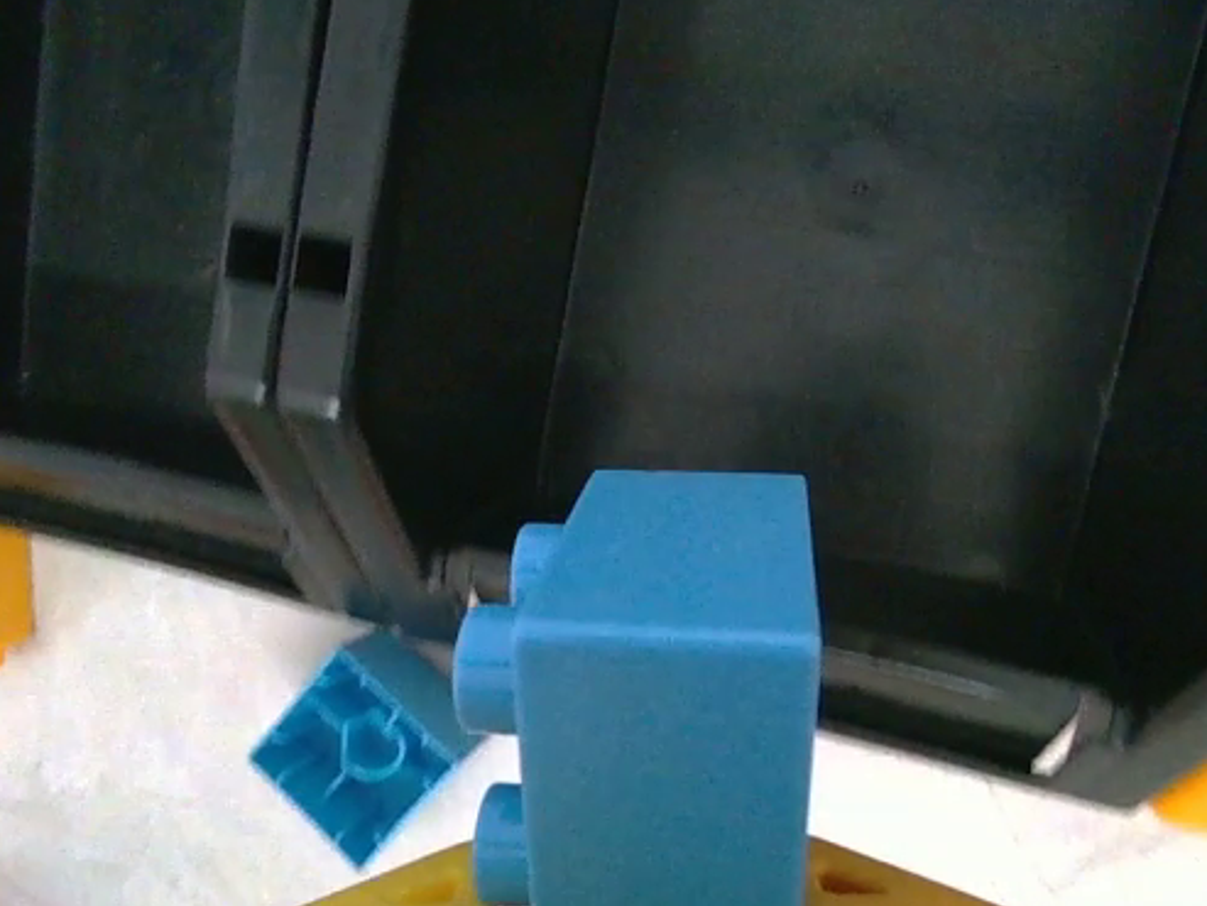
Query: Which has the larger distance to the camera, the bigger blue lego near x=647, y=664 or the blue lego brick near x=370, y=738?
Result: blue lego brick
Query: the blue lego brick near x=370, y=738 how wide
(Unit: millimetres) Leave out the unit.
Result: 37
